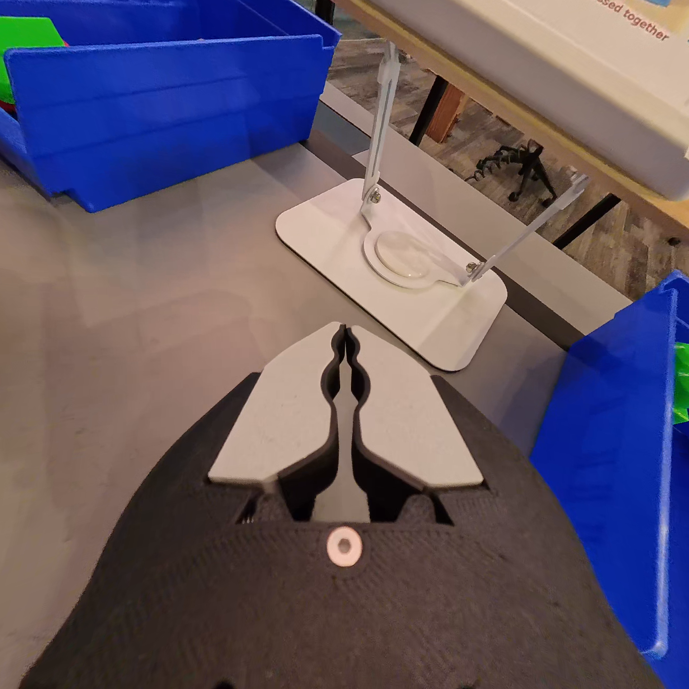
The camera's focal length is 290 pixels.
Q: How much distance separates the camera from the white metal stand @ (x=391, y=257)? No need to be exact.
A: 29 centimetres
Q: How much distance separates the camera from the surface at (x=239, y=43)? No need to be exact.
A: 22 centimetres
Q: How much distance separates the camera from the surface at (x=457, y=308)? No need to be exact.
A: 29 centimetres
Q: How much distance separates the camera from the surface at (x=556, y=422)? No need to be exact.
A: 23 centimetres
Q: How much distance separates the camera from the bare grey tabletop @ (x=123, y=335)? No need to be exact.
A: 19 centimetres
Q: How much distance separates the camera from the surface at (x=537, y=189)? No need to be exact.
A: 243 centimetres
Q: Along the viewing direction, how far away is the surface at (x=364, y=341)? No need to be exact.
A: 11 centimetres
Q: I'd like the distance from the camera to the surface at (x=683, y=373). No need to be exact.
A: 21 centimetres
